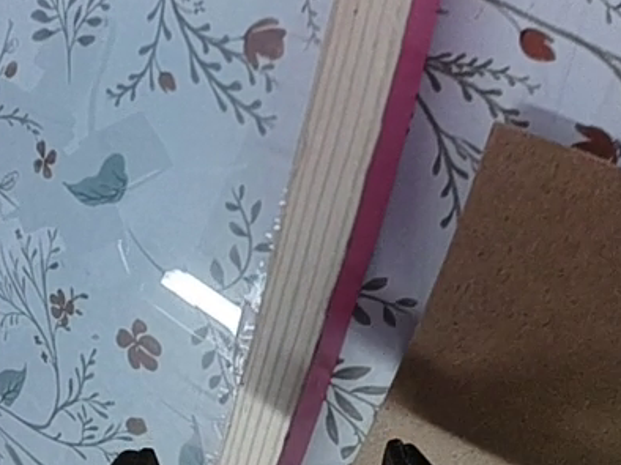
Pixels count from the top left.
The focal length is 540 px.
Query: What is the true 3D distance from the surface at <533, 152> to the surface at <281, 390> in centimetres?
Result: About 7.6 cm, straight-line.
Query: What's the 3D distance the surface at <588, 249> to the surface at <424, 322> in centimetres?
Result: That's roughly 3.6 cm.
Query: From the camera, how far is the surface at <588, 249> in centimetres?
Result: It's about 9.3 cm away.
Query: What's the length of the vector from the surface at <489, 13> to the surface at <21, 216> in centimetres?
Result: Somewhere around 16.0 cm.
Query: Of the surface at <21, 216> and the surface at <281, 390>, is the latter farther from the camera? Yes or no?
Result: no
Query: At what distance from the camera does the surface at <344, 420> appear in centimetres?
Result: It's 12.7 cm away.
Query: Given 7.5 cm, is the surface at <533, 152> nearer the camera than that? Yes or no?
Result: no
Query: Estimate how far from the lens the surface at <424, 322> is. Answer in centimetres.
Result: I'd estimate 10.8 cm.
